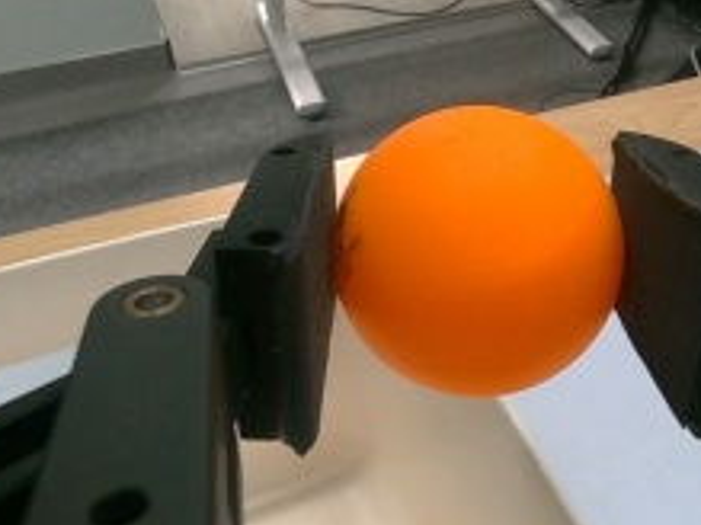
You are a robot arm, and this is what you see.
> How much distance separates the camera from the point at (x=481, y=56)?
Roughly 1.84 m.
> depth from camera for the point at (x=596, y=94)
Roughly 1.71 m.
> By how much does the camera's distance to the point at (x=462, y=33) exceed its distance to the point at (x=94, y=164)?
Roughly 0.35 m.
> Measure how far the point at (x=235, y=129) and the point at (x=481, y=56) are from each other.
Roughly 0.69 m.
